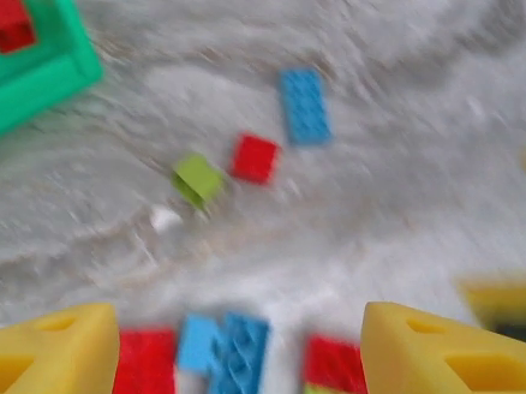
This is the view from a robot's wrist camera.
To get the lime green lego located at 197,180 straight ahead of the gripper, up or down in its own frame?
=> down
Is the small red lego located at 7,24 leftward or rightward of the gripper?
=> left
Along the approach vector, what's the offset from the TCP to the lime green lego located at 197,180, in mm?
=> 223
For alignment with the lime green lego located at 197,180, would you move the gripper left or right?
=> left
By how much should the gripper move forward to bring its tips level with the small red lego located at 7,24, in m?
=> 0.30
